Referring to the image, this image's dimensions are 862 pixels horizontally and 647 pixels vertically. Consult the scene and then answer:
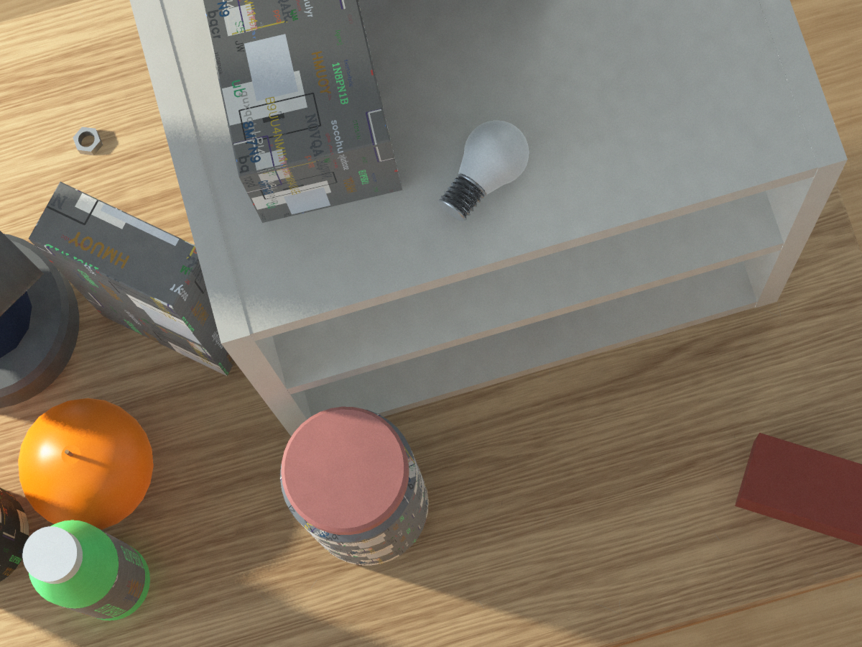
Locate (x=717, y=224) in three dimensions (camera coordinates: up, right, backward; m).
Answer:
(0.055, 0.160, -1.035)

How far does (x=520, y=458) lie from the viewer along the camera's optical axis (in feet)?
3.806

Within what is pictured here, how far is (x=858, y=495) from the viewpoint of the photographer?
43.66 inches

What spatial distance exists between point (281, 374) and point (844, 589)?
40.58 inches

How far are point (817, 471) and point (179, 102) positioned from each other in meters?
0.449

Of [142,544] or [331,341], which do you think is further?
[142,544]

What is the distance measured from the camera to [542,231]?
0.902 meters

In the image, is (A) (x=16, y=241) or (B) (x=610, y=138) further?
(A) (x=16, y=241)

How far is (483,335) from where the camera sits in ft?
3.404

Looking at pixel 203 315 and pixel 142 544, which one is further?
pixel 142 544

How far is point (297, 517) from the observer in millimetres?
1031

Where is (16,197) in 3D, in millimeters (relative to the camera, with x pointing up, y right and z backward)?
(83, -272, -1220)

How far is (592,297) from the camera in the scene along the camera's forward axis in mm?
1030

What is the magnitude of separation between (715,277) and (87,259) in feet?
1.295

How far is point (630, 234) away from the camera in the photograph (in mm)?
1037

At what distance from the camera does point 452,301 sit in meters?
1.034

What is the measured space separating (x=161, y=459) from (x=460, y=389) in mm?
194
